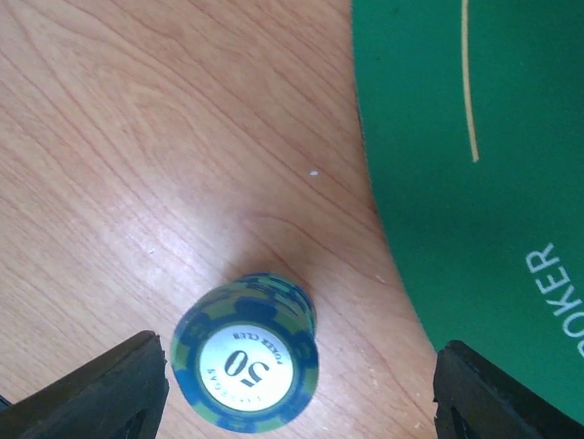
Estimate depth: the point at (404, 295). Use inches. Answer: approx. 5.5 inches
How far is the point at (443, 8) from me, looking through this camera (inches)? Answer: approx. 4.8 inches
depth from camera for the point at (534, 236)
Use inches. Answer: approx. 5.2 inches
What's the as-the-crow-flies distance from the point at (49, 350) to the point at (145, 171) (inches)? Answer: approx. 3.3 inches
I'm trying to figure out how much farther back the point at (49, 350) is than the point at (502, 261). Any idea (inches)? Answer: approx. 0.8 inches
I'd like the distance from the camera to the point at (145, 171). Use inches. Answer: approx. 5.5 inches
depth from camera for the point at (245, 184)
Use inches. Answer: approx. 5.4 inches
